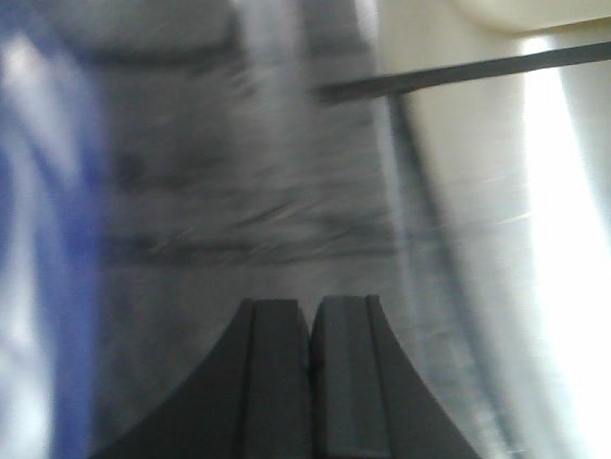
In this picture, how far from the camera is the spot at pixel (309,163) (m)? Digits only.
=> 0.356
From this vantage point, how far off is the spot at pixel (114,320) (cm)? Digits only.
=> 32.5
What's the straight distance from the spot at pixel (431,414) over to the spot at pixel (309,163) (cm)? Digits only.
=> 28.9
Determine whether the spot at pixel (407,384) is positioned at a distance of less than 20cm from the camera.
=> Yes.
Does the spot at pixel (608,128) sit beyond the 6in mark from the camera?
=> Yes.
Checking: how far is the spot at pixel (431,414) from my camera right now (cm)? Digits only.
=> 7.6
